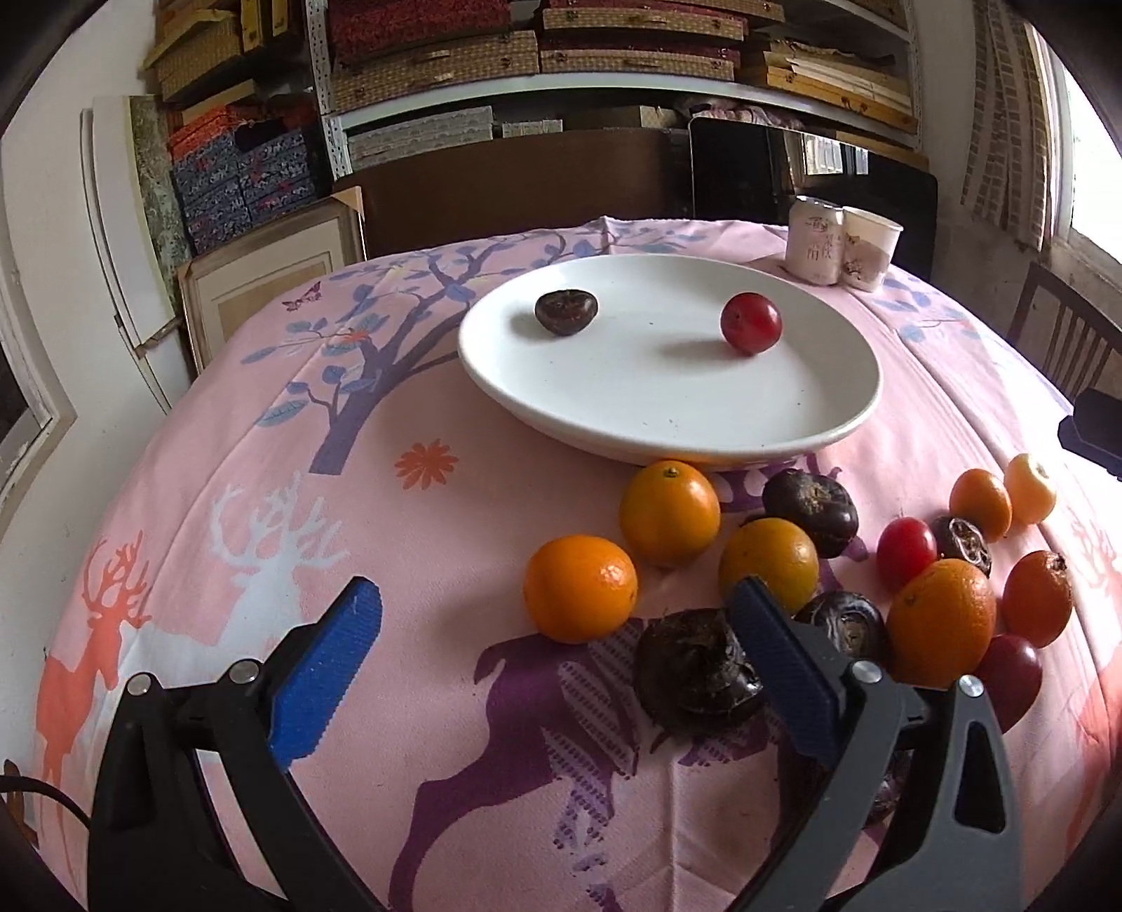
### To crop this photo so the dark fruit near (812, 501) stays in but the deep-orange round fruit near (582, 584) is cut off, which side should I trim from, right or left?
left

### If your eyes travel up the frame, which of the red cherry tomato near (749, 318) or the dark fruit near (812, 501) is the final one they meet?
the red cherry tomato

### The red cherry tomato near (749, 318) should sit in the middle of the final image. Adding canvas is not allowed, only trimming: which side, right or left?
left

